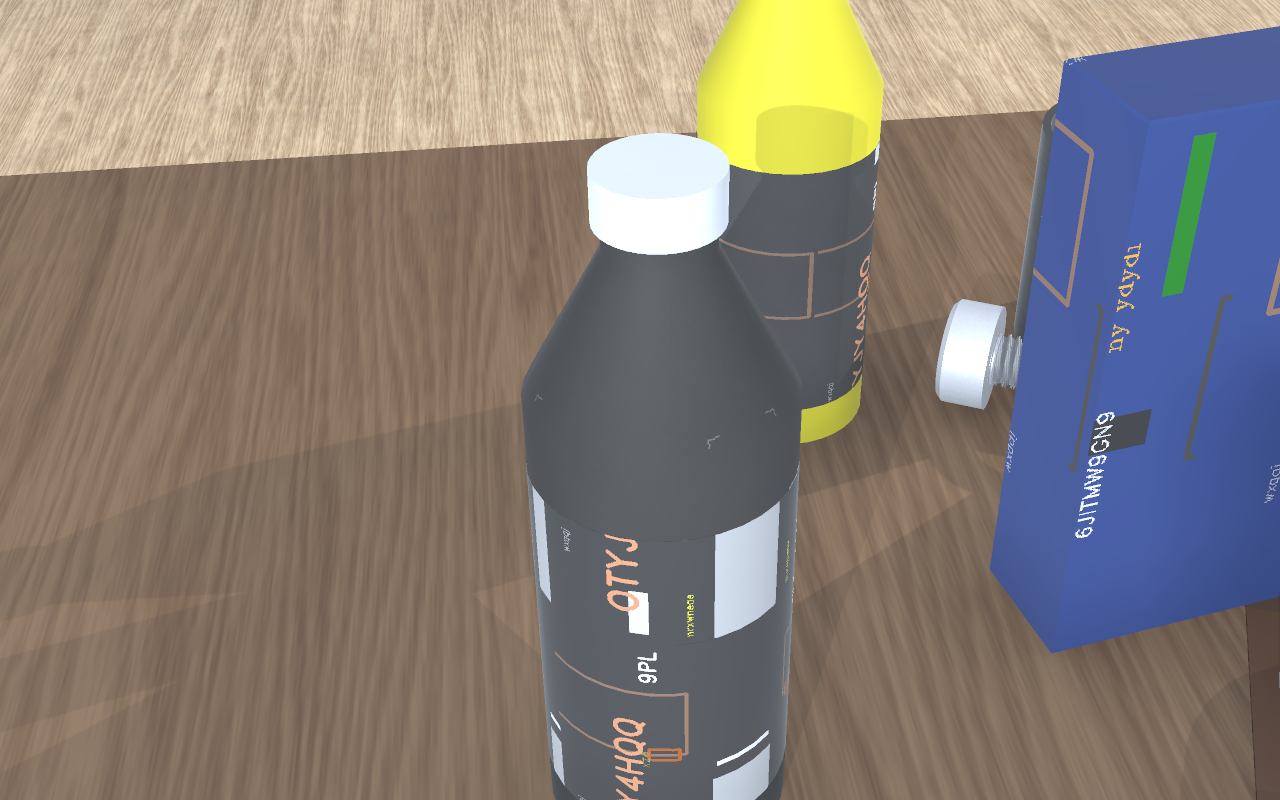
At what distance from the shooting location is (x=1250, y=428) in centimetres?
44.3

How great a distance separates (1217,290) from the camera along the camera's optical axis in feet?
1.341

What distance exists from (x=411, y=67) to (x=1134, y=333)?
2.426 metres

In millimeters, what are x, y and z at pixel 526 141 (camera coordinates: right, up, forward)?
(-178, 406, 2473)

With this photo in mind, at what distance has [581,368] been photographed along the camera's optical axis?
342mm

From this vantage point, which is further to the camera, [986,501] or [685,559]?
[986,501]

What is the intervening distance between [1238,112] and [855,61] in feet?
0.473

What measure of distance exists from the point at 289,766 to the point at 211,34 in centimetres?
261.0

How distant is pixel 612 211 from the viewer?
0.325 m

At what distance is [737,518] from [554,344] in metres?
0.056

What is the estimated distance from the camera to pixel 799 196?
505 mm

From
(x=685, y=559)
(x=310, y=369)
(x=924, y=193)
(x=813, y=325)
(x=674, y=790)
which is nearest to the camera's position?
(x=685, y=559)

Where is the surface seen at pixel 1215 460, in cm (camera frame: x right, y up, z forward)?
(16.3, -1.7, 44.6)

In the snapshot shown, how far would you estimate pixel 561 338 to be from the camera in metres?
0.349

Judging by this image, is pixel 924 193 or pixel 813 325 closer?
pixel 813 325

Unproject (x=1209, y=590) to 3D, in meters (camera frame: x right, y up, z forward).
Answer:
(0.173, -0.058, 0.479)

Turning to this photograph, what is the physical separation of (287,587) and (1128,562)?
0.855ft

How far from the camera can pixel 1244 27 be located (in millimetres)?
2778

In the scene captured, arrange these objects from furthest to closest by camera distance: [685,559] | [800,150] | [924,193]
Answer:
[924,193] → [800,150] → [685,559]

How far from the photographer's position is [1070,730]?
451 mm

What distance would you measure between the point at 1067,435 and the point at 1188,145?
9.3 cm

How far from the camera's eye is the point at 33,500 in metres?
0.546
